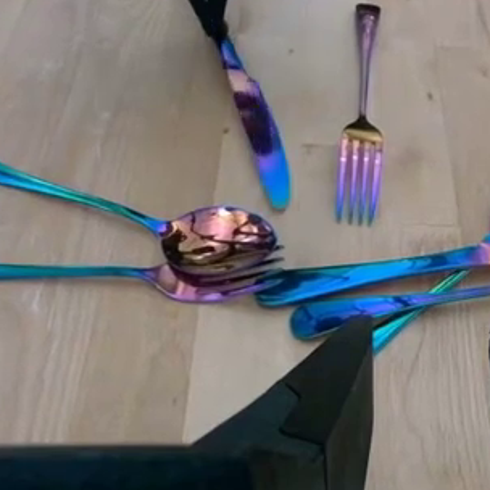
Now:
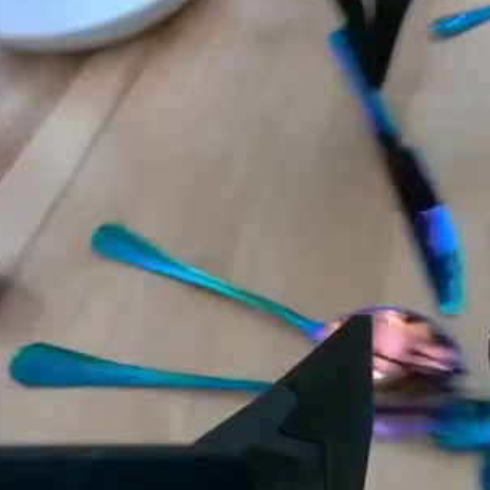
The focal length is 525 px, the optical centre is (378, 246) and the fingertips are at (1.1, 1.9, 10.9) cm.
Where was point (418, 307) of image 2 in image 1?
[246, 205]
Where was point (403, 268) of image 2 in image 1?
[233, 176]
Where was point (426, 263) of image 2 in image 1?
[256, 172]
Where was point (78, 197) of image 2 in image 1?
out of view
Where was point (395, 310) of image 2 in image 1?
[227, 207]
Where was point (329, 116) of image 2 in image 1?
[164, 47]
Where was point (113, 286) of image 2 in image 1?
out of view
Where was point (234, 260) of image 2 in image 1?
[76, 171]
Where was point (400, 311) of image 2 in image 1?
[231, 208]
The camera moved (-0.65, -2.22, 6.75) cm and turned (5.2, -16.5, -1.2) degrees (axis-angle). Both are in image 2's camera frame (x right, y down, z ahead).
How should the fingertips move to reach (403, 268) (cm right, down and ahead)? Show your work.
Match in image 1: (233, 176)
Lens distortion: small
Corrected for the turn = (233, 176) rotated by (-5.2, 16.5, 1.2) degrees = (389, 225)
Parallax in y = 225 - 268 = -43 px
Pixels from centre = 225 - 246 = -21 px
Depth = (focal length * move down - pixels from centre * move ahead) / parallax = (525 * (-2.22) - (-21) * 6.75) / (-43) = (-1165.5 - (-141.75)) / (-43) = -1023.75 / (-43) = 23.8 cm
Right of the camera = (x - centre x) * depth / focal length = (403 - 378) * 23.8 / 525 = 1.1 cm
Down from the camera = (y - centre y) * depth / focal length = (268 - 246) * 23.8 / 525 = 1.0 cm
Offset = (right, down, depth) - fingertips = (1.1, 1.0, 23.8) - (1.1, 1.9, 10.9) = (0.0, -0.9, 12.9) cm
Between the fingers? no
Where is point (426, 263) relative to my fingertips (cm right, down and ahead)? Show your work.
Match in image 1: (256, 172)
Lens distortion: small
Corrected for the turn = (256, 172) rotated by (-5.2, 16.5, 1.2) degrees = (411, 221)
Parallax in y = 221 - 263 = -42 px
Pixels from centre = 221 - 246 = -25 px
Depth = (focal length * move down - pixels from centre * move ahead) / parallax = (525 * (-2.22) - (-25) * 6.75) / (-42) = (-1165.5 - (-168.75)) / (-42) = -996.75 / (-42) = 23.7 cm
Right of the camera = (x - centre x) * depth / focal length = (426 - 378) * 23.7 / 525 = 2.2 cm
Down from the camera = (y - centre y) * depth / focal length = (263 - 246) * 23.7 / 525 = 0.8 cm
Offset = (right, down, depth) - fingertips = (2.2, 0.8, 23.7) - (1.1, 1.9, 10.9) = (1.1, -1.1, 12.8) cm
Between the fingers? no
